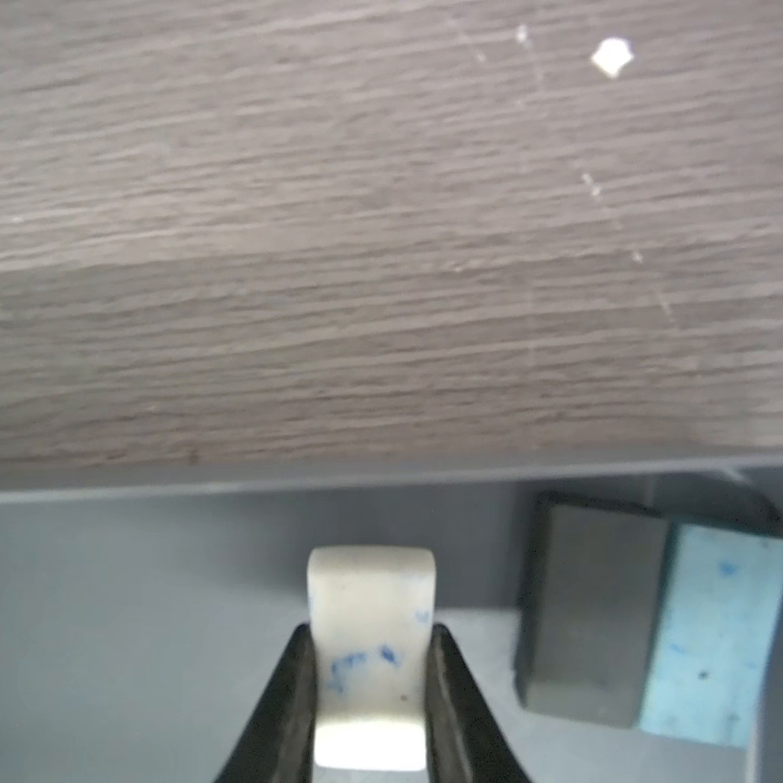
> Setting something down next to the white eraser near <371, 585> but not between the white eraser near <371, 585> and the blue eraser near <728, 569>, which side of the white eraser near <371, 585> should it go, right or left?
Left.
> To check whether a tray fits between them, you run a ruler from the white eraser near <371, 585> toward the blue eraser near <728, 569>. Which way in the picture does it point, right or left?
Right.
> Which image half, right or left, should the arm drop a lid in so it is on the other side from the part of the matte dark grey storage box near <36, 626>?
Right.
